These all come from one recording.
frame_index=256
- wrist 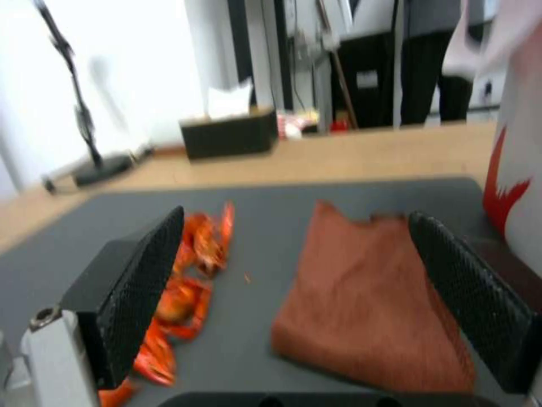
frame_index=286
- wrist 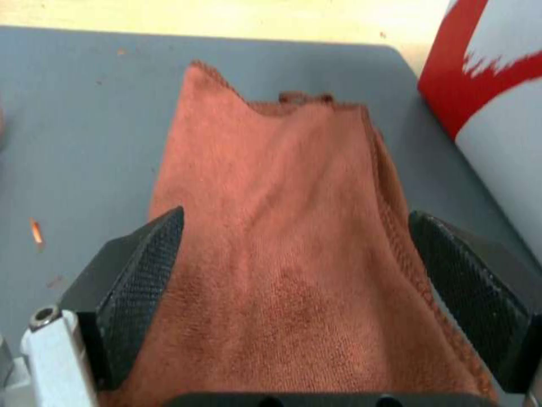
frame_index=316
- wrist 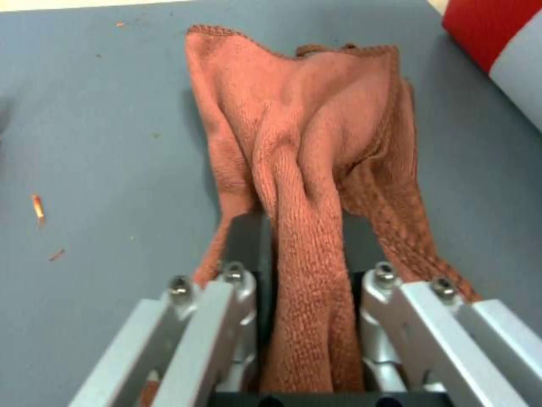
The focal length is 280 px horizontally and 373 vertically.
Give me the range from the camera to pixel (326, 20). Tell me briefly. Roughly 23.9 centimeters from the viewpoint.
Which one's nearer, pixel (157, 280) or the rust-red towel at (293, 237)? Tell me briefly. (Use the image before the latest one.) Pixel (157, 280) is the nearer one.
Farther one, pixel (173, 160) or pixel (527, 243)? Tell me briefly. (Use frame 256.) Pixel (173, 160) is further.
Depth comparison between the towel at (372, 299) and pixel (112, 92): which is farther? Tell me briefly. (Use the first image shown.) It would be pixel (112, 92).
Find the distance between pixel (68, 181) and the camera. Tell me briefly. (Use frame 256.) I'd say 78.0 centimeters.
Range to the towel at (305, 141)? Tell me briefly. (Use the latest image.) Maybe 12.5 centimeters.
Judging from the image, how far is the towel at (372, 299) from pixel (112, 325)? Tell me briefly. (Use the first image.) I get 22.4 centimeters.
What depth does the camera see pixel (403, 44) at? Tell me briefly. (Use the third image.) It's about 21.8 centimeters away.
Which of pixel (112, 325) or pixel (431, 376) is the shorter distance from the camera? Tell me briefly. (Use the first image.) It's pixel (112, 325).
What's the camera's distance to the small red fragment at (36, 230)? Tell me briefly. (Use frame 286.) Approximately 15.4 centimeters.
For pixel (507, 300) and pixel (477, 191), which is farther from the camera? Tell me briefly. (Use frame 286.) Pixel (477, 191) is farther.
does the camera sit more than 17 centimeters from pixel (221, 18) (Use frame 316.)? yes
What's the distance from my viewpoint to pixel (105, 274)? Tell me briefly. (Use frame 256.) Looks like 8.1 centimeters.
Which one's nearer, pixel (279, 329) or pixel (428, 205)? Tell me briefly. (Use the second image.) Should be pixel (279, 329).
